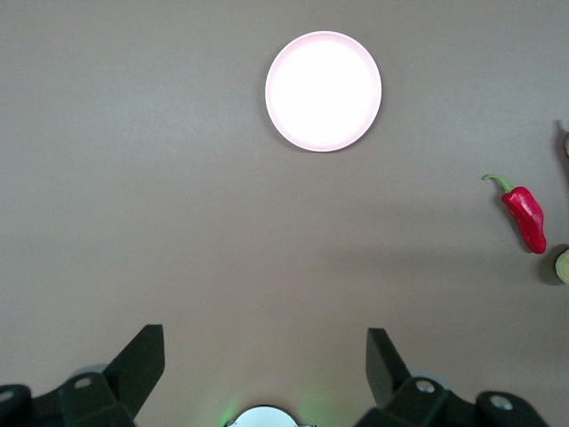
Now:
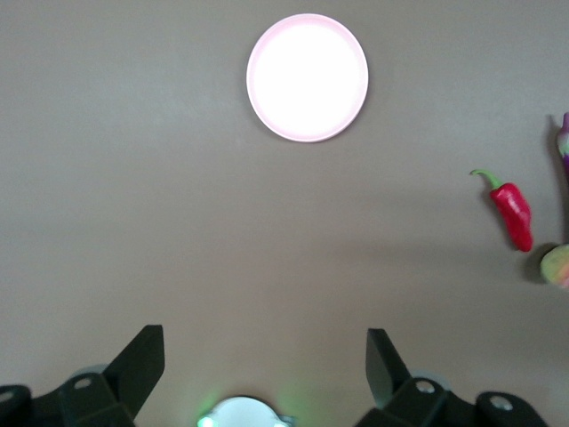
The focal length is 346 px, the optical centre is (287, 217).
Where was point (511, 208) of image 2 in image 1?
[524, 211]
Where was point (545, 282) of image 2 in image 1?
[561, 283]
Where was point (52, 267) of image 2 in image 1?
[74, 280]
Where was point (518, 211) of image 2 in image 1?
[531, 214]
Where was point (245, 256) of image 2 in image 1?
[265, 265]
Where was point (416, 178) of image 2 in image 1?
[430, 184]
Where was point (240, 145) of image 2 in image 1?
[258, 156]
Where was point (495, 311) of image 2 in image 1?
[512, 314]
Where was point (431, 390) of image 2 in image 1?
on the gripper
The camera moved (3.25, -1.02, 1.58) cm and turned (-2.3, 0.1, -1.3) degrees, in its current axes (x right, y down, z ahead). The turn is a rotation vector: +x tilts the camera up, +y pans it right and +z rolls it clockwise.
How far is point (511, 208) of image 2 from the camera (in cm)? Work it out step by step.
Same point in image 1: (524, 211)
Lens distortion: small
With the camera's turn undone = (524, 211) rotated by (2.3, -0.1, 1.3) degrees = (524, 202)
Parallax in x = 524 - 511 = 13 px
Pixels from centre = 524 - 287 = 237 px
Depth = (focal length · move right - pixels from centre · move ahead) / parallax = (346 · 3.25 - 237 · 1.58) / 13 = (1124.5 - 374.46) / 13 = 750.04 / 13 = 57.7 cm
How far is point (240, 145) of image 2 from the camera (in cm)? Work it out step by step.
Same point in image 1: (258, 156)
Lens distortion: small
With the camera's turn undone = (258, 156) rotated by (2.3, -0.1, 1.3) degrees = (259, 141)
Parallax in x = 259 - 240 = 19 px
Pixels from centre = 259 - 287 = -28 px
Depth = (focal length · move right - pixels from centre · move ahead) / parallax = (346 · 3.25 - (-28) · 1.58) / 19 = (1124.5 - (-44.24)) / 19 = 1168.74 / 19 = 61.5 cm
